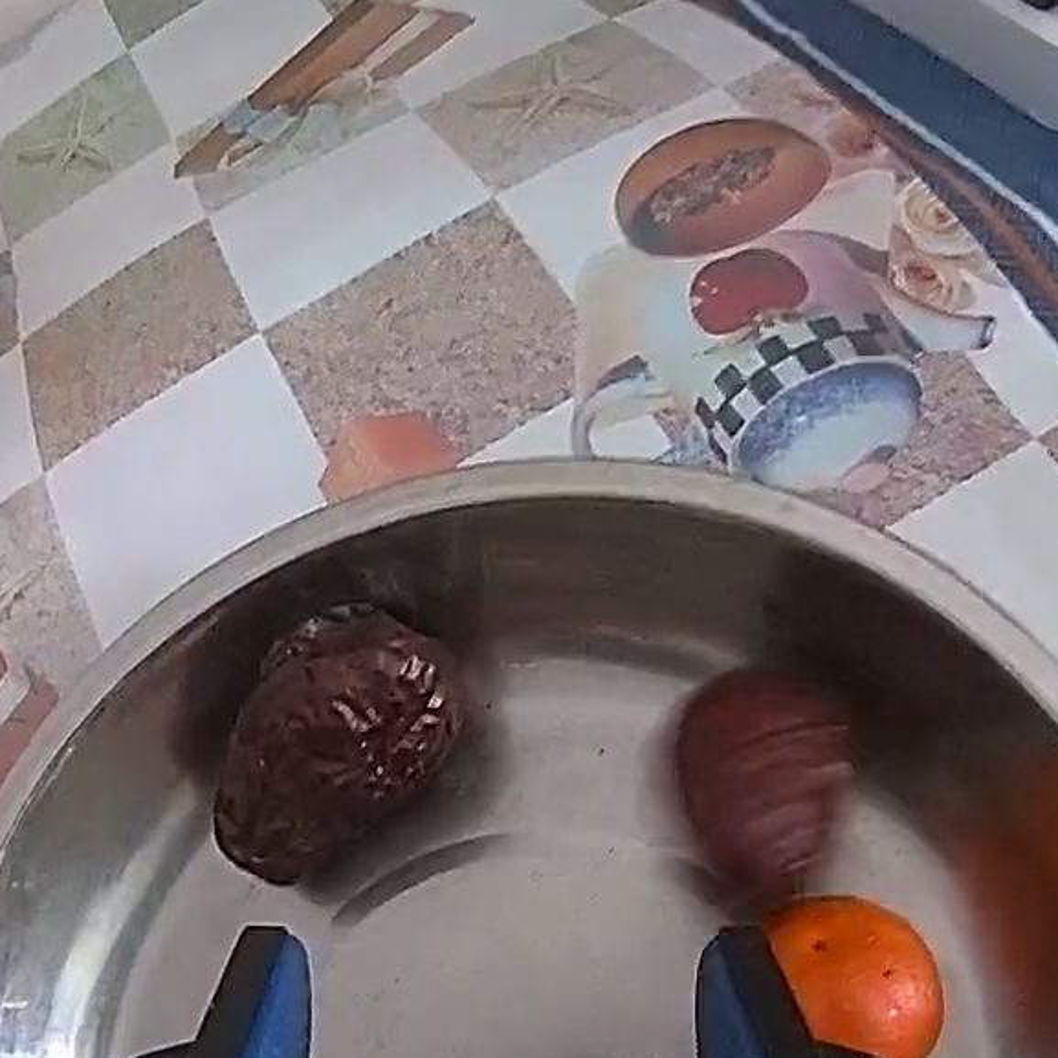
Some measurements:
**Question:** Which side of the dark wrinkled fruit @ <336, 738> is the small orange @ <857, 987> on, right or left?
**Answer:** Right

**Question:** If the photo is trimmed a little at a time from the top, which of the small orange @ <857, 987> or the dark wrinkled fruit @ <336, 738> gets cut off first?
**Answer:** The dark wrinkled fruit

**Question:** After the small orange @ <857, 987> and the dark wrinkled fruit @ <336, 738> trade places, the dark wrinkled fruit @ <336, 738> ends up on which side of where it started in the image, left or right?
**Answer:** Right

